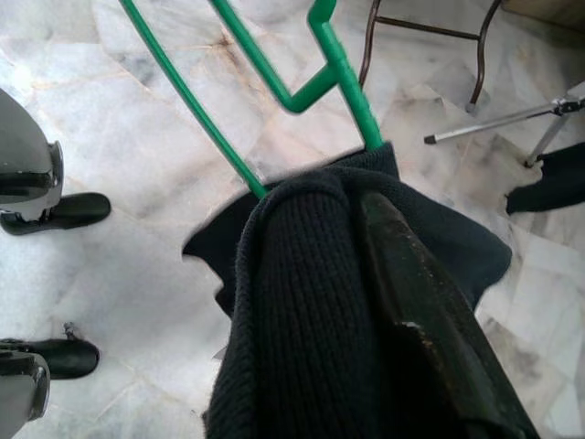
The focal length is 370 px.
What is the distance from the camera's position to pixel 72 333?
71.8 centimetres

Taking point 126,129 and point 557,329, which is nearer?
point 126,129

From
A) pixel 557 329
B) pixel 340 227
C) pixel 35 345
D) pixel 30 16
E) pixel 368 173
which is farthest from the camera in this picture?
pixel 557 329

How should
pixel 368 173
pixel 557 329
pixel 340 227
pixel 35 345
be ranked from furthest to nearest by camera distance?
pixel 557 329 > pixel 35 345 > pixel 368 173 > pixel 340 227

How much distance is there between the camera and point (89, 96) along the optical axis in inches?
33.33

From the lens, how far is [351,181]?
0.09 metres

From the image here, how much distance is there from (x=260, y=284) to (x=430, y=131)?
3.968 ft

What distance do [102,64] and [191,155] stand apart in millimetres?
298

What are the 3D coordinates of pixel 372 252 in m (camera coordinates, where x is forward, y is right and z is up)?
(0.069, 0.015, -0.007)

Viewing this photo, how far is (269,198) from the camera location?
0.267ft

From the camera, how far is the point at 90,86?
33.59 inches

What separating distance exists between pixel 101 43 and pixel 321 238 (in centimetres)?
103.0

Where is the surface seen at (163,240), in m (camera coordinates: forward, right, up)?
(0.819, -0.286, -0.052)

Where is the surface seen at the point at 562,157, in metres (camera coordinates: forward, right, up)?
(0.985, 0.718, 0.157)

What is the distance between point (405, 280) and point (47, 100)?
975 mm

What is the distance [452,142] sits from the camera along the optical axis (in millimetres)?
1184

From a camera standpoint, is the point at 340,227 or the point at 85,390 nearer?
the point at 340,227

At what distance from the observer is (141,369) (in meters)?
0.74

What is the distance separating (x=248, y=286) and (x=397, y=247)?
2.9cm

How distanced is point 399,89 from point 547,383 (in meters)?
0.98

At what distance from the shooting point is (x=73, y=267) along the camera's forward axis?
0.75m

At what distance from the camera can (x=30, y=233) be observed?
73.6 cm

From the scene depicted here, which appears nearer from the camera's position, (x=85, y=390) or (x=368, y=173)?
(x=368, y=173)
